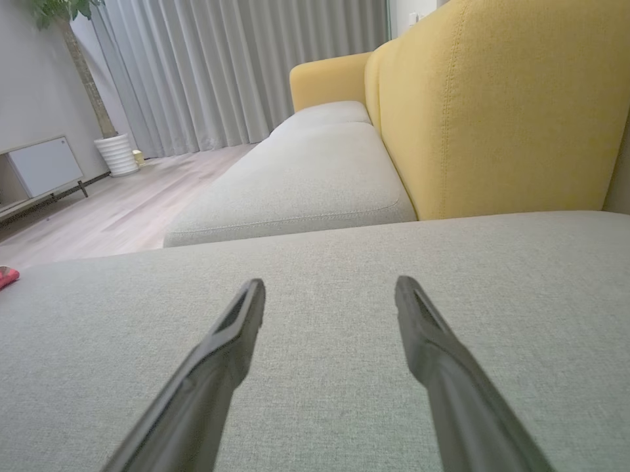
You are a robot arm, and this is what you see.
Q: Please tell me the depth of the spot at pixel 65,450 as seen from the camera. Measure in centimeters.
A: Around 21.8 cm.
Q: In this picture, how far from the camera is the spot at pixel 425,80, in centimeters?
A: About 56.9 cm.
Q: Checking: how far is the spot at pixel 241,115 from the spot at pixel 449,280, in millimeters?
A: Close to 3889 mm.
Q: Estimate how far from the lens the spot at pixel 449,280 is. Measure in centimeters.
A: Maybe 31.5 cm.
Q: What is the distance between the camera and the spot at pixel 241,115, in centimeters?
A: 380.7 cm.
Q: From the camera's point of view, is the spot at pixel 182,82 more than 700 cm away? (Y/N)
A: N
